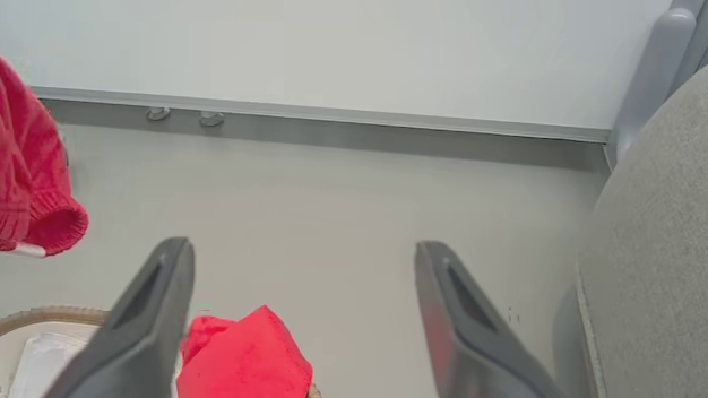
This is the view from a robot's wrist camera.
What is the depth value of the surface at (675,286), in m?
0.344 meters
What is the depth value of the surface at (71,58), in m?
0.744 meters
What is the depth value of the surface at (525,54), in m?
0.678 meters
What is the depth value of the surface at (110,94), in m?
0.781 meters
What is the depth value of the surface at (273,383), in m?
0.362 meters
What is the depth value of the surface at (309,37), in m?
0.690 meters
